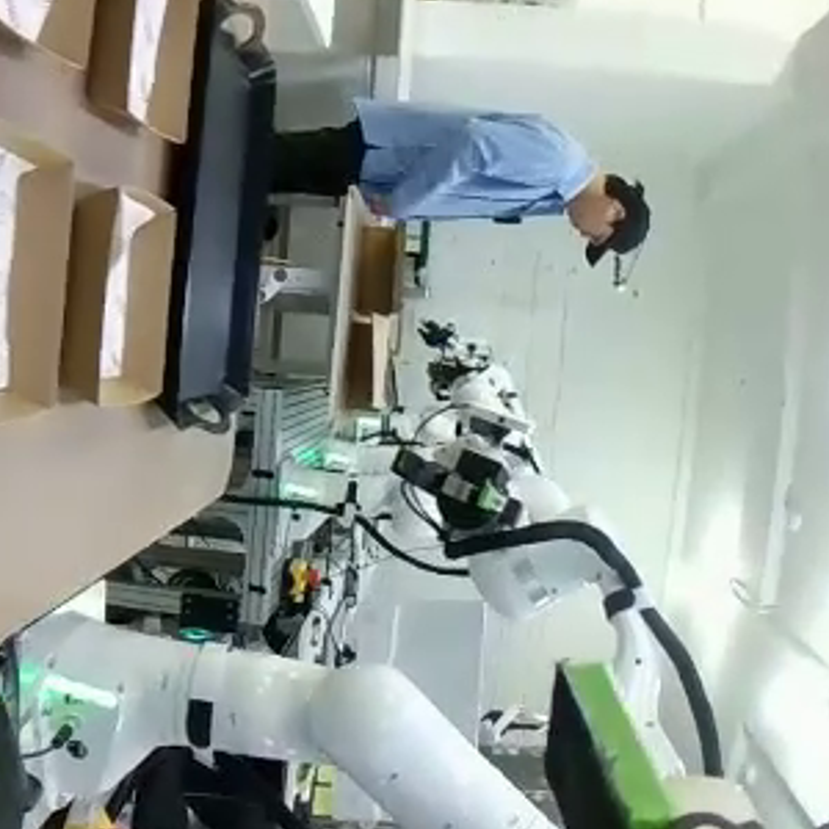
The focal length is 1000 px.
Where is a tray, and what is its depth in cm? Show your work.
Pixel: (225, 111)
Edge pixels: (198, 425), (236, 4)
Apparent span = √((236 - 198)² + (425 - 4)²) = 423 px
True span ≈ 40.9 cm
Depth = focal length · true span / apparent span = 1000 · 40.9 / 423 = 96.7 cm
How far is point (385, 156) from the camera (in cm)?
252.8
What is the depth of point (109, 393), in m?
0.708
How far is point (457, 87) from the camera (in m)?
4.494
